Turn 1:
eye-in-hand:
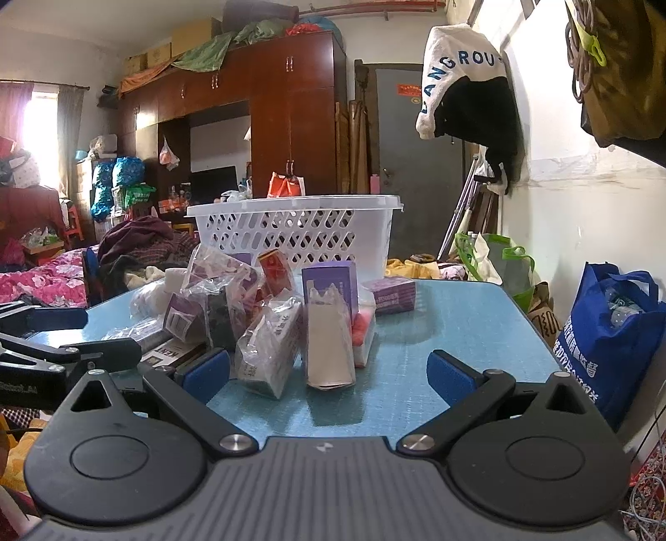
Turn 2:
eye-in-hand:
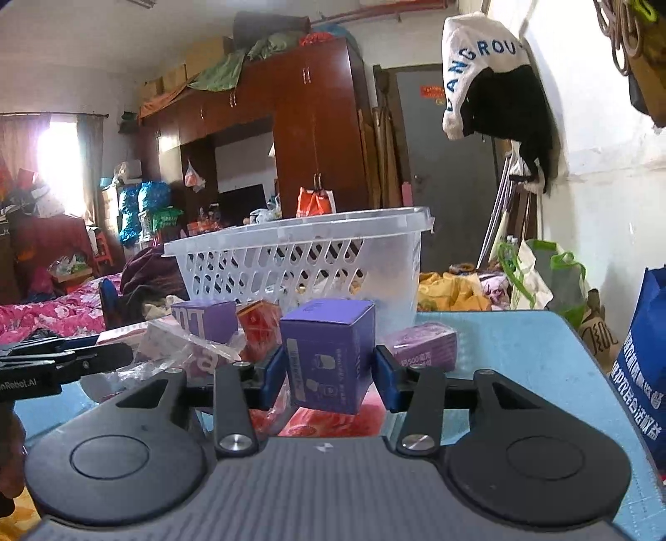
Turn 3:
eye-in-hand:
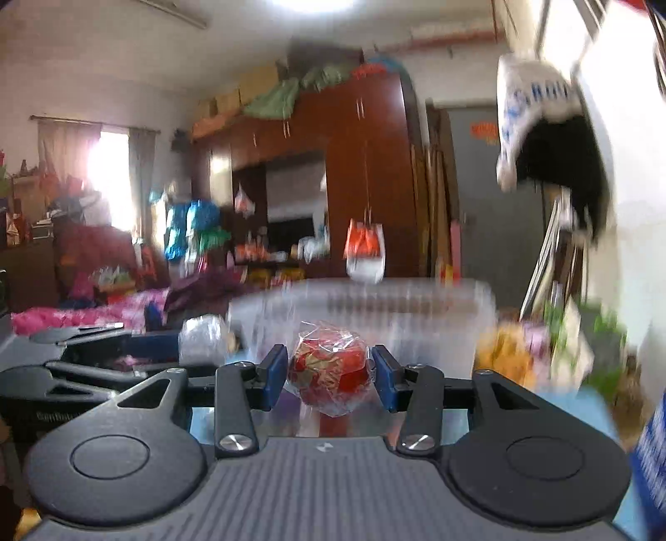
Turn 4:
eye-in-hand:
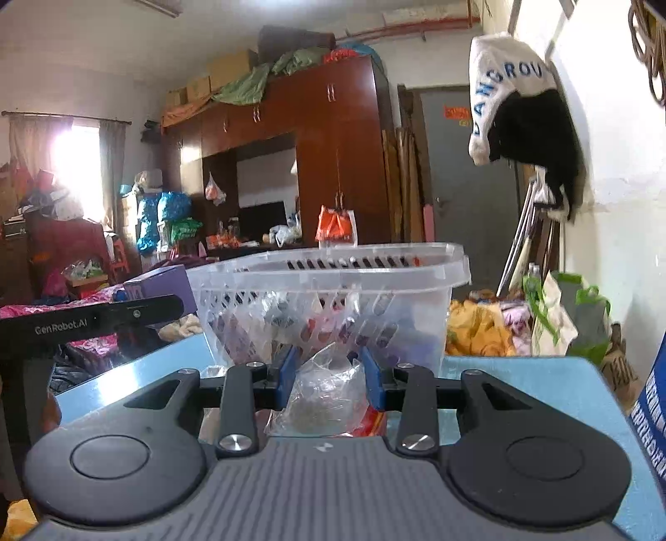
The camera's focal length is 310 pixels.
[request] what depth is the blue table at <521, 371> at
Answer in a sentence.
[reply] The distance from the camera to the blue table at <521, 371> is 27.3 cm.
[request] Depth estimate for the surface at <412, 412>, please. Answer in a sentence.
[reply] Measured from the camera, the surface at <412, 412> is 6.9 cm away.
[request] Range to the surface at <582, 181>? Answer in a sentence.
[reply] In camera coordinates, the surface at <582, 181> has a depth of 86.0 cm.
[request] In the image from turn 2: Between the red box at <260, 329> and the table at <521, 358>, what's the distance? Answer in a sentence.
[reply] The estimated distance from the table at <521, 358> to the red box at <260, 329> is 22.3 cm.
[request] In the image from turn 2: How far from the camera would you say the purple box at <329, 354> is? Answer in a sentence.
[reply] In camera coordinates, the purple box at <329, 354> has a depth of 11.8 cm.
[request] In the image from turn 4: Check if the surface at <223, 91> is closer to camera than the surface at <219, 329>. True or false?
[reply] False
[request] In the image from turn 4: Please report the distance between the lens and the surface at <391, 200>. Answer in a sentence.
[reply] The surface at <391, 200> is at a depth of 240.3 cm.
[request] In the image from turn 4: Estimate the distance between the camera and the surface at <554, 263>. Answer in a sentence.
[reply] The camera sees the surface at <554, 263> at a depth of 122.6 cm.
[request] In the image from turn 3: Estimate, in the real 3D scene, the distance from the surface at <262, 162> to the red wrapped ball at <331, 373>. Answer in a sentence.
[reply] Going straight from the surface at <262, 162> to the red wrapped ball at <331, 373> covers 322.5 cm.
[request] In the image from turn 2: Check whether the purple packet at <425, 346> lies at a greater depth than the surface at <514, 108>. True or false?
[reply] False
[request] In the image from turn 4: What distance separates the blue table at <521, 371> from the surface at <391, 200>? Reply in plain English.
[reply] Straight-line distance, the blue table at <521, 371> to the surface at <391, 200>: 226.9 cm.
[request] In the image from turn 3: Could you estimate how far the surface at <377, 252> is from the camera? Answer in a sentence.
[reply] The camera is separated from the surface at <377, 252> by 245.5 cm.
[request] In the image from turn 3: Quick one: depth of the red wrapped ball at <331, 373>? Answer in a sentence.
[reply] The range from the camera to the red wrapped ball at <331, 373> is 12.9 cm.
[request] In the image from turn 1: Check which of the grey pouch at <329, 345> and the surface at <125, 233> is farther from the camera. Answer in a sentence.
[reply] Measured from the camera, the farther of the grey pouch at <329, 345> and the surface at <125, 233> is the surface at <125, 233>.
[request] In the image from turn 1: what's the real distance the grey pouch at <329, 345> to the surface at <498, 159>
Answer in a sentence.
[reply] distance from the grey pouch at <329, 345> to the surface at <498, 159> is roughly 134.6 cm
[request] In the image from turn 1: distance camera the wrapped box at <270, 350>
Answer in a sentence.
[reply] Relative to the camera, the wrapped box at <270, 350> sits at a depth of 20.2 cm.
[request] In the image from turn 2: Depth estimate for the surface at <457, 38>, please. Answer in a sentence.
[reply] The surface at <457, 38> sits 90.1 cm from the camera.
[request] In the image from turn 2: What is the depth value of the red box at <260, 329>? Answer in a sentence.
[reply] Along the camera's viewing axis, the red box at <260, 329> is 23.1 cm out.
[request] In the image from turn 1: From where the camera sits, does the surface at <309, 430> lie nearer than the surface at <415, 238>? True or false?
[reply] True
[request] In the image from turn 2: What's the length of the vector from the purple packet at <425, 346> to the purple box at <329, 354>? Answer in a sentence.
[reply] Going straight from the purple packet at <425, 346> to the purple box at <329, 354> covers 13.1 cm.
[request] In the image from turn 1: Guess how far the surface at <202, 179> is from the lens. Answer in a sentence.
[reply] Seen from the camera, the surface at <202, 179> lies at a depth of 302.5 cm.
